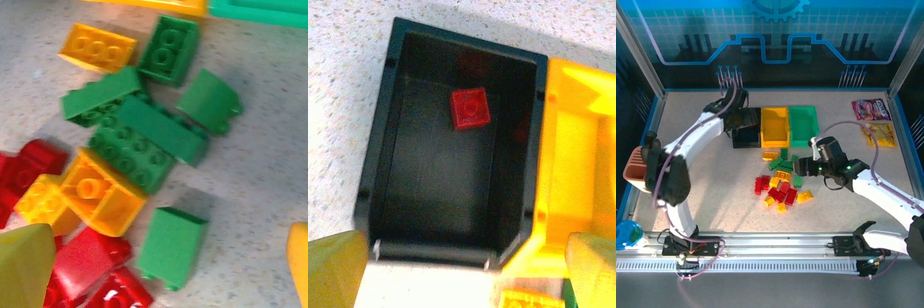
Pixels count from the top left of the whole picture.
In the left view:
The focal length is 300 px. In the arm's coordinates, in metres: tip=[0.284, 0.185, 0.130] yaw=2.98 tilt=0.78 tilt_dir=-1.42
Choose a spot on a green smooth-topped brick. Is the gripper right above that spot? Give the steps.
Green smooth-topped brick: pixel (170, 248)
Where the gripper would land: (220, 223)
Gap right in the picture ≈ -0.027 m
Gap up in the picture ≈ -0.014 m
Picture right, in the arm's axes = (cos(yaw), sin(yaw)) = (cos(2.98), sin(2.98)) = (-0.987, 0.161)
Picture up, in the arm's axes = (-sin(yaw), cos(yaw)) = (-0.161, -0.987)
Move = gap right * picture right + gap up * picture up = -0.027 * (-0.987, 0.161) + (-0.014) * (-0.161, -0.987) = (0.029, 0.009) m
Goal = tip + move = (0.284, 0.185) + (0.029, 0.009) = (0.313, 0.194) m
Distance to move = sqrt(0.029^2 + 0.009^2) = 0.030 m
Lined up (within 0.02 m)? 0.030 >= 0.02, so no
